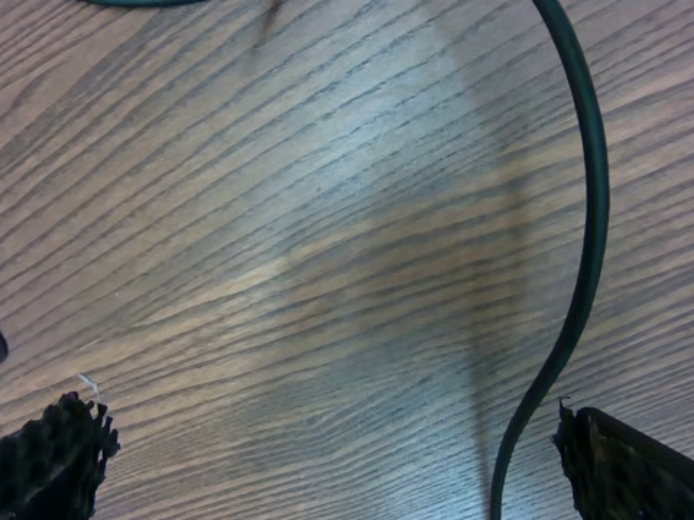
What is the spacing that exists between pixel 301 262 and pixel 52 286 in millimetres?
123

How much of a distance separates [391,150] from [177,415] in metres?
0.158

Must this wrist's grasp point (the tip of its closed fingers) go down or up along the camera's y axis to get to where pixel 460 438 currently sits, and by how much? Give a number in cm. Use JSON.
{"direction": "down", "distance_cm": 4.4}

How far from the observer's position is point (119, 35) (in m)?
0.199

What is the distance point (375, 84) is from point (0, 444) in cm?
16.7

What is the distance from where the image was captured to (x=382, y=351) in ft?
0.673

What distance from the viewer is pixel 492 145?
18.6 cm

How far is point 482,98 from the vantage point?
0.184 m

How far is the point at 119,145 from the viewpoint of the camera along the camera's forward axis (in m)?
0.206

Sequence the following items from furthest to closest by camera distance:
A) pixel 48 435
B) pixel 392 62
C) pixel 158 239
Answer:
pixel 158 239 > pixel 392 62 > pixel 48 435

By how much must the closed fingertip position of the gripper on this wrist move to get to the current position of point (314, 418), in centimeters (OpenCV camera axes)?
(-1.4, 3.8, 11.9)

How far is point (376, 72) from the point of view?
18.8 centimetres

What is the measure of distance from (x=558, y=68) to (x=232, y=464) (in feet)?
0.733

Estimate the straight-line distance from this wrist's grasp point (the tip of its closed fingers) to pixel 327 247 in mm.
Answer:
114

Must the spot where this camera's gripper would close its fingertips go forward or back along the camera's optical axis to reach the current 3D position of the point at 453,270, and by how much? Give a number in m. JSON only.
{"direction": "forward", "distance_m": 0.101}

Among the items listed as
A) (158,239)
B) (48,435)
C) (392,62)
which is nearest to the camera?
(48,435)

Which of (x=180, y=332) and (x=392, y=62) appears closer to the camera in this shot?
(x=392, y=62)

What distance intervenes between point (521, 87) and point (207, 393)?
190mm

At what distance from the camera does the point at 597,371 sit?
0.639 ft

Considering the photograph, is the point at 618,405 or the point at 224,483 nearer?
the point at 618,405

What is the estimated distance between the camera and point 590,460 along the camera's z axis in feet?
0.291

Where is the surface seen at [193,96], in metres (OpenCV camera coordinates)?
(-0.066, -0.070, 0.199)

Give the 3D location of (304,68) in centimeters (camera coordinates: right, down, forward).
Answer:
(-1.7, -7.8, 19.1)

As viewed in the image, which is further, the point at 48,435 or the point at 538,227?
the point at 538,227

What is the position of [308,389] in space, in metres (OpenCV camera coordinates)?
(-0.017, 0.059, 0.213)

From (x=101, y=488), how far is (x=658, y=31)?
31.9 cm

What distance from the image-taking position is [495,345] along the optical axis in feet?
0.652
